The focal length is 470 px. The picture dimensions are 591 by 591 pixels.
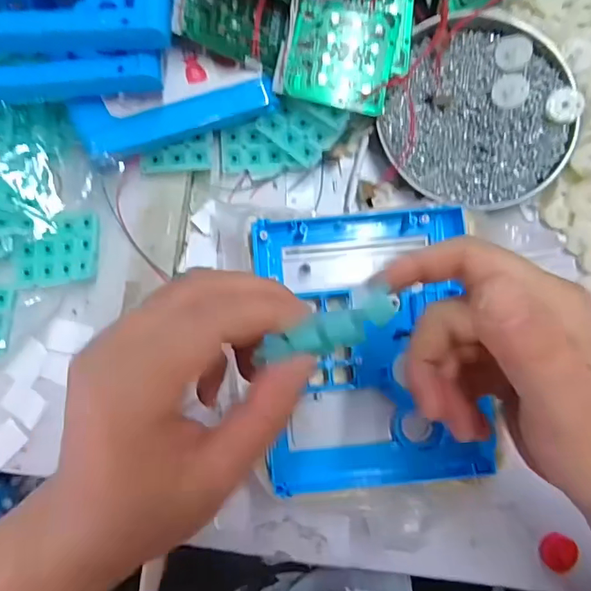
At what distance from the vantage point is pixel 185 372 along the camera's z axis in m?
0.152

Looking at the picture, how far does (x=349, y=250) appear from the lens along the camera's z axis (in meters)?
0.305

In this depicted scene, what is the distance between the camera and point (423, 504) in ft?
0.922

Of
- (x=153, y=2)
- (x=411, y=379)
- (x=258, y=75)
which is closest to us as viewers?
(x=411, y=379)

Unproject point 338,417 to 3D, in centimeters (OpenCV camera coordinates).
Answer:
(2.6, 7.6, 29.5)

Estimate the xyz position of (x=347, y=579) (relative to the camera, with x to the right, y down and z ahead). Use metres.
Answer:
(0.039, 0.216, 0.361)

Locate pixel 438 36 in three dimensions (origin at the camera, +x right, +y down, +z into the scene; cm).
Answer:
(9.9, -18.0, 32.6)

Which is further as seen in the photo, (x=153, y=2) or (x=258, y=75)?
(x=258, y=75)

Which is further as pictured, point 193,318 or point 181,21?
point 181,21

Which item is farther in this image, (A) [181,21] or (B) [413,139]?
(B) [413,139]

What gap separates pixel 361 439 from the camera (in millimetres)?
295

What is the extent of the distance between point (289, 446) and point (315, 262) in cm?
11.6

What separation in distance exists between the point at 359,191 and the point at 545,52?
0.528 ft

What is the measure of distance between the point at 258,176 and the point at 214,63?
78mm

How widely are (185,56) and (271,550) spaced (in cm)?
32.7

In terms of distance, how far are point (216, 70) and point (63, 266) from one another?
0.162 m

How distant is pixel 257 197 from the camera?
1.114 feet

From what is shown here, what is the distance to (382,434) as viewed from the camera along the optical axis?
295mm

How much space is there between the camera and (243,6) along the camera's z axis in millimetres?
296

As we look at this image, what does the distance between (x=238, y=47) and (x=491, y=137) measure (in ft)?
0.606

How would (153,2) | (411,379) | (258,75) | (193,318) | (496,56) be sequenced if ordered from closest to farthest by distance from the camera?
1. (193,318)
2. (411,379)
3. (153,2)
4. (258,75)
5. (496,56)

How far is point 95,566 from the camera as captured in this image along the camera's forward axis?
0.173m

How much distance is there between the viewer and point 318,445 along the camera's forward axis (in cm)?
29.2
